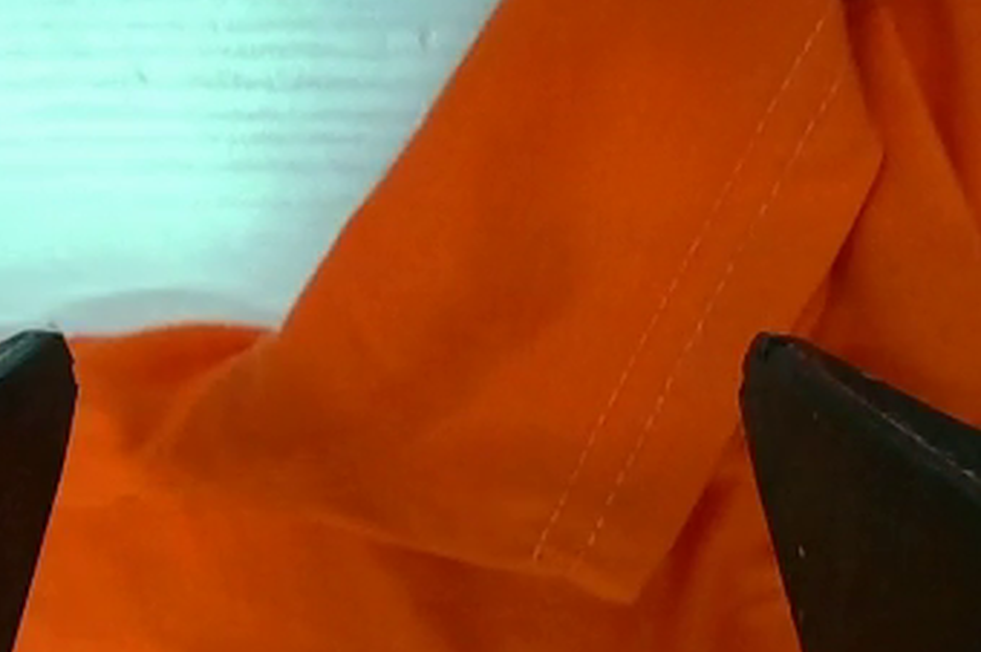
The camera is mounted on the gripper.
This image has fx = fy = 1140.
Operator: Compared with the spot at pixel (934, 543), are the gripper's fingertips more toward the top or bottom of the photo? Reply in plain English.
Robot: The gripper's fingertips are nearer the top of the photo than the spot at pixel (934, 543).
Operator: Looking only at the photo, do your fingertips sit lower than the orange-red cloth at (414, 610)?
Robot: No.
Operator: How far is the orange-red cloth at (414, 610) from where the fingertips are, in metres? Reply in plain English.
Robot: The gap from the gripper tips to the orange-red cloth at (414, 610) is around 0.057 metres.
